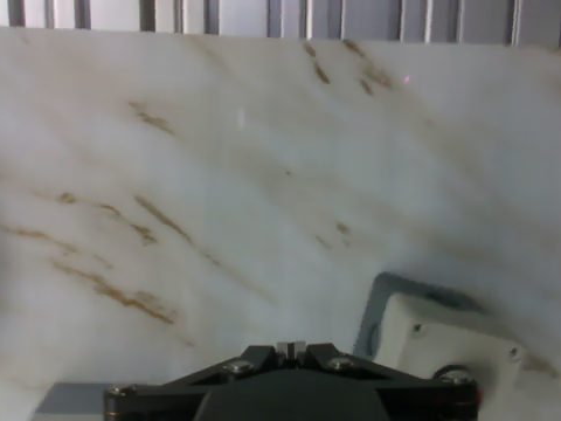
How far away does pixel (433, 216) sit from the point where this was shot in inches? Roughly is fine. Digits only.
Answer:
15
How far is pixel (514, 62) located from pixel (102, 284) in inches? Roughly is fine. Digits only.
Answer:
13
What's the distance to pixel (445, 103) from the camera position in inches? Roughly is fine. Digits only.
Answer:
14
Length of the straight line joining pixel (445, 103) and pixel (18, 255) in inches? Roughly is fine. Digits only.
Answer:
12
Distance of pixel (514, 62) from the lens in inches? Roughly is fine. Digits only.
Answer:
14
